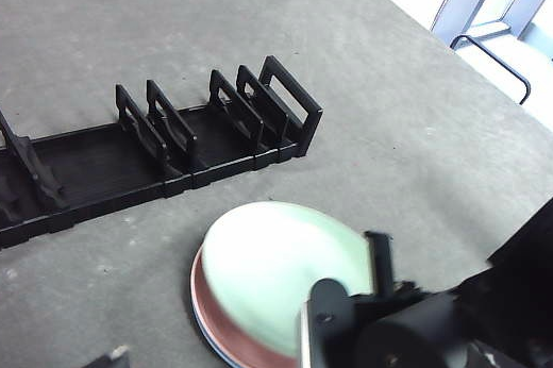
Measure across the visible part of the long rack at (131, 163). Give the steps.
Physical size: about 13.1 cm
Edge pixels: (118, 85), (154, 199)
Apparent size = sqrt((154 - 118)^2 + (199 - 85)^2) = 120 px
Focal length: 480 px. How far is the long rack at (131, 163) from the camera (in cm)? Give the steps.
Depth = focal length * physical size / apparent size = 480 * 13.1 / 120 = 52.4 cm
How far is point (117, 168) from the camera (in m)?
0.56
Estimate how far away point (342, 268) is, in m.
0.53
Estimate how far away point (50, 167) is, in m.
0.53
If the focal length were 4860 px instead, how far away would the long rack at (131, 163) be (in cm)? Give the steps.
Depth = focal length * physical size / apparent size = 4860 * 13.1 / 120 = 530.5 cm
